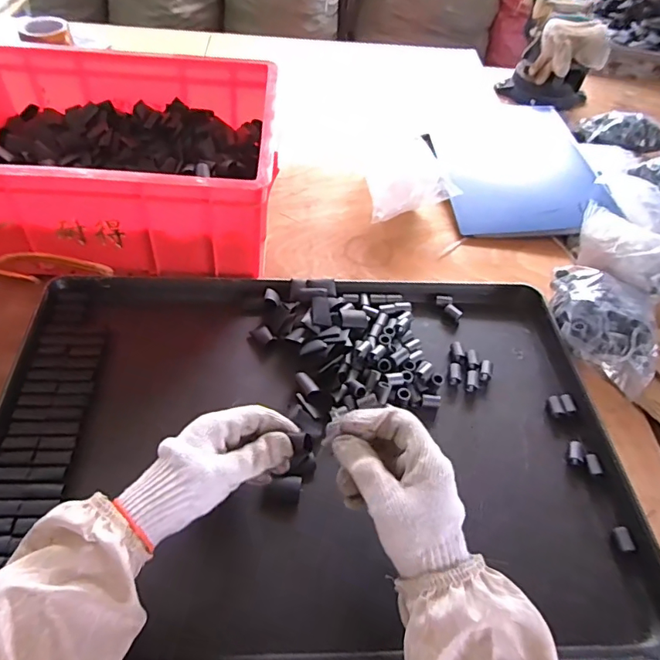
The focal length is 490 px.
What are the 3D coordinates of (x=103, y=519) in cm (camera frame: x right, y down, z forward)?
(-16.0, 13.4, 32.6)

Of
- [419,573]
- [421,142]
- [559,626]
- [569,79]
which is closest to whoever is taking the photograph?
[419,573]

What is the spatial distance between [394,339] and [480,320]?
0.419ft

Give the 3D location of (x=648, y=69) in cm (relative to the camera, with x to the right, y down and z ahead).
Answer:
(89.1, -73.5, 148.0)

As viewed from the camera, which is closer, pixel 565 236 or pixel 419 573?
pixel 419 573

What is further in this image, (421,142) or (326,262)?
(421,142)

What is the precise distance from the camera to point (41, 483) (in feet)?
1.343

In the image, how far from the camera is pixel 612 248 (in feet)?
2.029

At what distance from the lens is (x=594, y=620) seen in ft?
1.383

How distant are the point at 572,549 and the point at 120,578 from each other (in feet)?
1.266

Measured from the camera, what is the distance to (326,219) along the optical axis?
71.2cm

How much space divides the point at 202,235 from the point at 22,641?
39.7cm

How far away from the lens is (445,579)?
1.065 ft

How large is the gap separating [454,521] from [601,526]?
0.217 m

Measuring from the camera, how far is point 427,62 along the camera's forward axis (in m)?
1.107

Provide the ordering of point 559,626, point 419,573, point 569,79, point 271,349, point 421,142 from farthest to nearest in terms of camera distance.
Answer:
point 569,79 → point 421,142 → point 271,349 → point 559,626 → point 419,573

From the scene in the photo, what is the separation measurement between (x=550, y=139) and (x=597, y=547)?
2.187 ft

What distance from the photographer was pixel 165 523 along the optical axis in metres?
0.348

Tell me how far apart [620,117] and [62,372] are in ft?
3.127

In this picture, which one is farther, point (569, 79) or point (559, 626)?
point (569, 79)

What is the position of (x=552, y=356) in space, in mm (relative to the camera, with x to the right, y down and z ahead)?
(252, 33, 582)

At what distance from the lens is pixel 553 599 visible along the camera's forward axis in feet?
1.412

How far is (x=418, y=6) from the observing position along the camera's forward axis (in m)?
2.018
